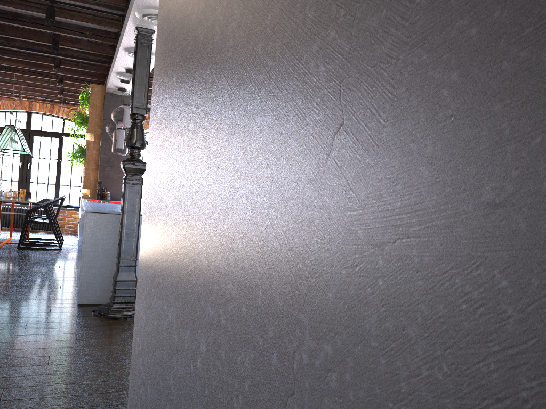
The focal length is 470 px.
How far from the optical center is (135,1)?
341 cm

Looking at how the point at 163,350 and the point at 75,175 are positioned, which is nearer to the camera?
the point at 163,350

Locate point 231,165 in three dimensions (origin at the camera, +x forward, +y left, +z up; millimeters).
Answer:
(987, 87, 87)

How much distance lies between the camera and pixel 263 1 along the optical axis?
0.88m

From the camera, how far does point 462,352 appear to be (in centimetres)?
38

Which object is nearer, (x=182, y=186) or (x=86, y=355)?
(x=182, y=186)

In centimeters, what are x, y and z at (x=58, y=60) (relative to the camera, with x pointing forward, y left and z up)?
(622, 282, 194)

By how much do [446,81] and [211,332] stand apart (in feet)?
2.56

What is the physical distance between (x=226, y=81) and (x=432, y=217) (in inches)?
29.4

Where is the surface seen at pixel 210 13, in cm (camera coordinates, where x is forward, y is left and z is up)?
(125, 17, 52)

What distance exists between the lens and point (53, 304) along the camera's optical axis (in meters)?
4.09

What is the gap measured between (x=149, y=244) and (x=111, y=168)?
5.40 m

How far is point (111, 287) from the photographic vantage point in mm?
4226

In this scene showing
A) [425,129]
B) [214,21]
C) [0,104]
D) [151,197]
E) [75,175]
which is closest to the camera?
[425,129]

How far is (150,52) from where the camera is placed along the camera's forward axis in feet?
13.0

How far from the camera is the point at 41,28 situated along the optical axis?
15.9 ft

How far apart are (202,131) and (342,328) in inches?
32.2

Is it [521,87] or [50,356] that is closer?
[521,87]

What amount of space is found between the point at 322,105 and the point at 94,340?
10.2ft

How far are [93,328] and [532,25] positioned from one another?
3662 mm

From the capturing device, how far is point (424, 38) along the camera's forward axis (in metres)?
0.45

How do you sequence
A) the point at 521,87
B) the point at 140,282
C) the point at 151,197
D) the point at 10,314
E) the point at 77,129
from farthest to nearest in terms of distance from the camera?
the point at 77,129
the point at 10,314
the point at 140,282
the point at 151,197
the point at 521,87

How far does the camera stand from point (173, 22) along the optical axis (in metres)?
1.79
